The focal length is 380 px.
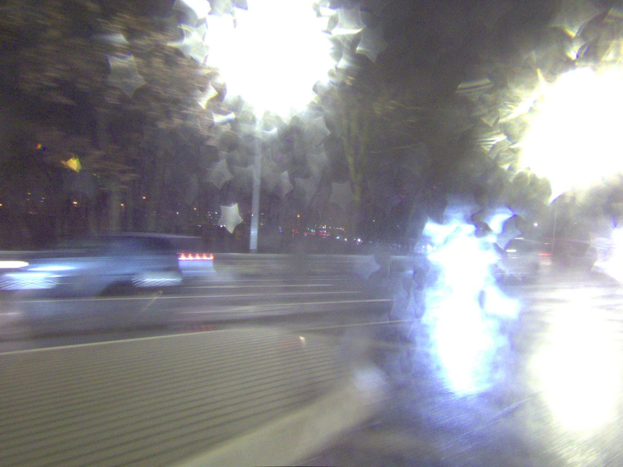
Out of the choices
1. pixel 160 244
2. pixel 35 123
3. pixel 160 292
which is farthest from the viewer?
pixel 35 123

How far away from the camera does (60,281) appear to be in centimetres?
842

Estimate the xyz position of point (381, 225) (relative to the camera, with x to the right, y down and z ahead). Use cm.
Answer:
(436, -45, 2408)

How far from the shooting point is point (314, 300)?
828cm

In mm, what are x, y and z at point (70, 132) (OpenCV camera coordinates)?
(-9748, -3923, 15164)

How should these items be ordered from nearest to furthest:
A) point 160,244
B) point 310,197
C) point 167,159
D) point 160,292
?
point 160,292
point 160,244
point 167,159
point 310,197

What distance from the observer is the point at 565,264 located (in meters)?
21.7

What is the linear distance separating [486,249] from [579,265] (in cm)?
1206

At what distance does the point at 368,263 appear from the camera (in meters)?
15.6

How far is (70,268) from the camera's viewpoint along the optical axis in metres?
8.56

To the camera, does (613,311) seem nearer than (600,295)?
Yes

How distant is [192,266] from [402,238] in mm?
14370

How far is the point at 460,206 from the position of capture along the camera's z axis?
27103 mm

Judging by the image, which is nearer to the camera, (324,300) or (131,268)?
(324,300)

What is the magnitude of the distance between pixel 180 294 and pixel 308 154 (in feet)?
69.7

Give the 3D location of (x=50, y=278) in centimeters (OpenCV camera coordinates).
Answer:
(-591, 97, 847)

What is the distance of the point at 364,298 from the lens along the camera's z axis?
8757 millimetres

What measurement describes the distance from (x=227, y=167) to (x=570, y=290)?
47.3 feet

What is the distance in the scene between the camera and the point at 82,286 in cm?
891

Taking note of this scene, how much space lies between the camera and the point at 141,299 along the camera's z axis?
9138mm

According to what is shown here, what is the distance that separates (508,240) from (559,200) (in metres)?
14.7

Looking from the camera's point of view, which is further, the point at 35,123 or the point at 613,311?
the point at 35,123

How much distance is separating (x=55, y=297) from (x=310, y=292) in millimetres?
5542
